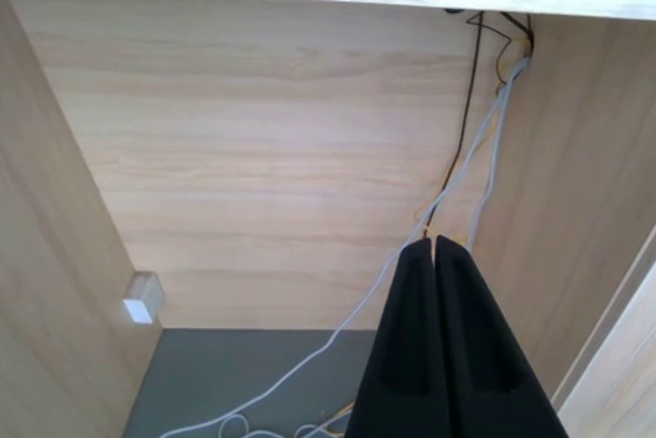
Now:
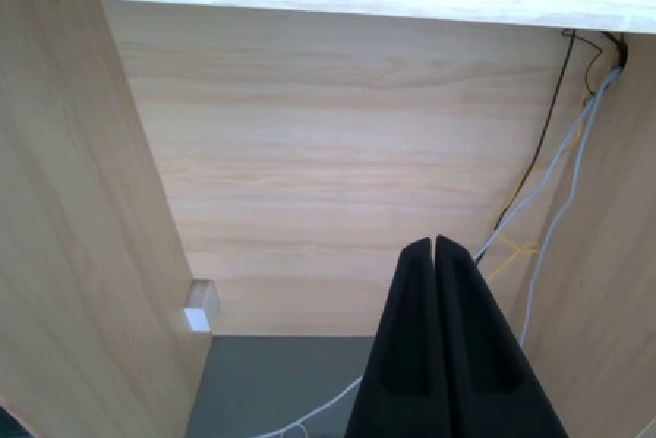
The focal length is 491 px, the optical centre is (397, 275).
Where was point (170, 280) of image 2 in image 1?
[105, 271]
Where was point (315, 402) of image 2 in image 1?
[258, 394]
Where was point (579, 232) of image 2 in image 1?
[500, 222]
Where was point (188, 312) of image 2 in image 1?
[128, 304]
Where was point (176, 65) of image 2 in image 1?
[90, 56]
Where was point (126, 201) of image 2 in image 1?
[45, 191]
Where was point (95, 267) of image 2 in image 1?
[4, 255]
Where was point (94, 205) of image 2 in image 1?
[1, 194]
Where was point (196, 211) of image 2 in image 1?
[130, 203]
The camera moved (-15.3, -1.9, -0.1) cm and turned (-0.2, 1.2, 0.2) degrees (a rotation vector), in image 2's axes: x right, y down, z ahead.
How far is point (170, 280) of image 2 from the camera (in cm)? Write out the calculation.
Same point in image 1: (105, 271)
Lens distortion: small
Corrected for the turn = (105, 271) rotated by (0.2, -1.2, -0.2) degrees = (91, 270)
Disparity in x = 91 − 170 = -79 px
Pixels from centre = 91 − 397 = -306 px
Depth = (focal length × move right − pixels from centre × move ahead) ÷ disparity = (491 × (-15.3) − (-306) × (-0.1)) ÷ (-79) = (-7512.3 − 30.6) ÷ (-79) = -7542.9 ÷ (-79) = 95.5 cm
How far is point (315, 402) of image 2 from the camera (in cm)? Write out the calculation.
Same point in image 1: (258, 394)
Lens distortion: small
Corrected for the turn = (258, 394) rotated by (0.2, -1.2, -0.2) degrees = (247, 393)
Disparity in x = 247 − 315 = -68 px
Pixels from centre = 247 − 397 = -150 px
Depth = (focal length × move right − pixels from centre × move ahead) ÷ disparity = (491 × (-15.3) − (-150) × (-0.1)) ÷ (-68) = (-7512.3 − 15) ÷ (-68) = -7527.3 ÷ (-68) = 110.7 cm
